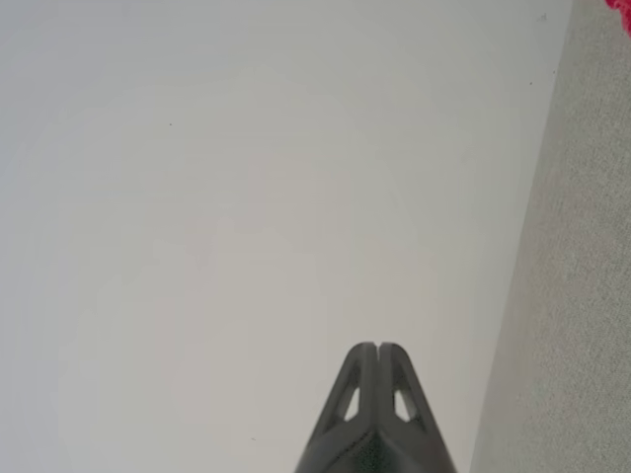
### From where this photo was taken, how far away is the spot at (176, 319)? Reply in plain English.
From the viewpoint of this photo, the spot at (176, 319) is 68 cm away.

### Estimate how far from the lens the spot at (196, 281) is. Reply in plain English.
The z-distance from the camera to the spot at (196, 281) is 66 cm.

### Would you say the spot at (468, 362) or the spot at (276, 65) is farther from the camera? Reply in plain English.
In this photo, of the spot at (468, 362) and the spot at (276, 65), the more distant one is the spot at (468, 362).

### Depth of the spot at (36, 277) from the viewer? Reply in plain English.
The camera's distance to the spot at (36, 277) comes out to 67 cm.

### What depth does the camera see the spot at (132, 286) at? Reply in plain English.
The spot at (132, 286) appears at a camera distance of 67 cm.

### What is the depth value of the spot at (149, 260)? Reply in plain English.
Along the camera's viewing axis, the spot at (149, 260) is 66 cm out.

